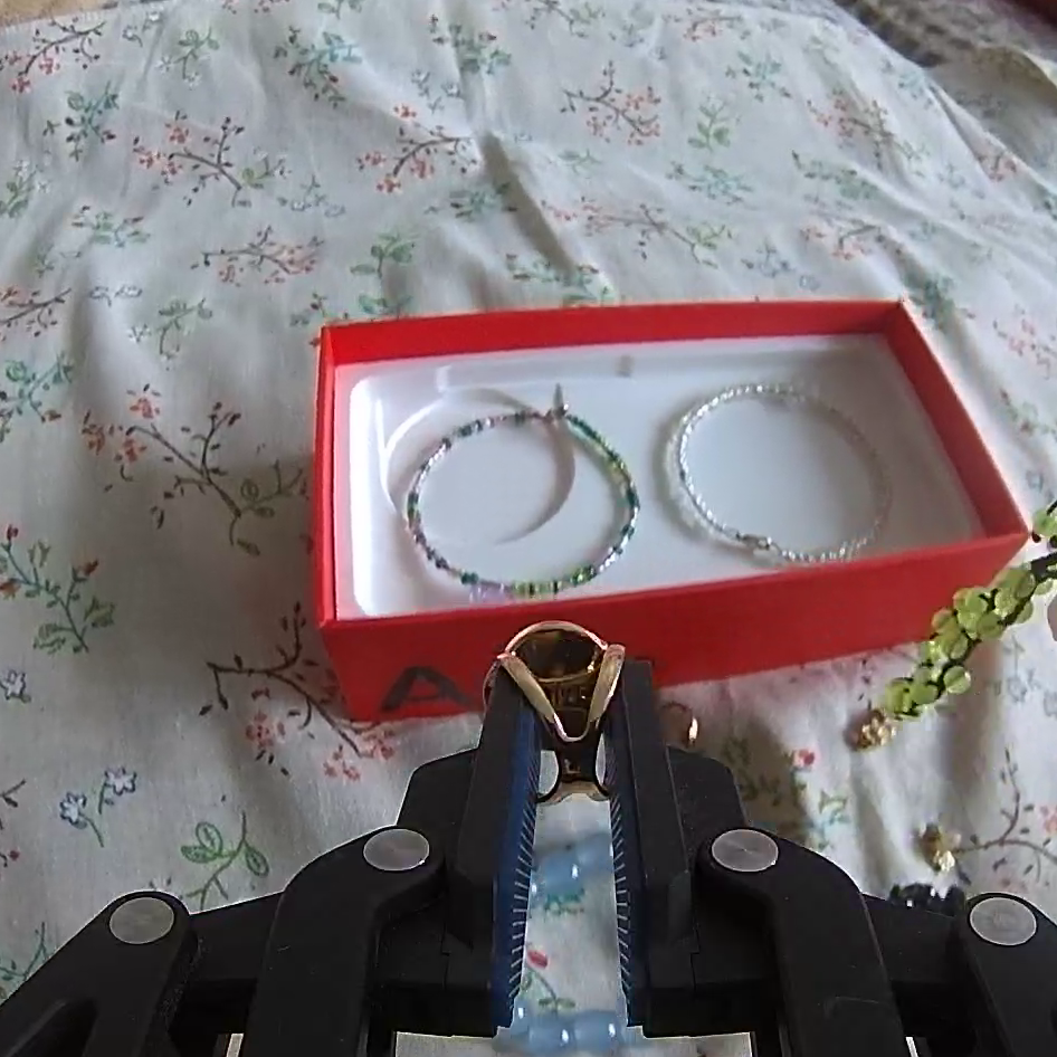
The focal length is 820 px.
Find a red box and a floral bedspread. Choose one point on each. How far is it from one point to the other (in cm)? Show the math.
Red box: at (422, 662), depth ≈ 18.1 cm
Floral bedspread: at (7, 672), depth ≈ 18.7 cm
Offset across the image ≈ 12.9 cm
Depth offset = 18.7 − 18.1 = 0.6 cm
Distance = √(offset across the image² + depth offset²) = √(12.9² + 0.6²) = 12.9 cm
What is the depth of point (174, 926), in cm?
6.3
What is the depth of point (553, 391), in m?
0.24
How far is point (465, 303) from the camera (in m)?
0.30
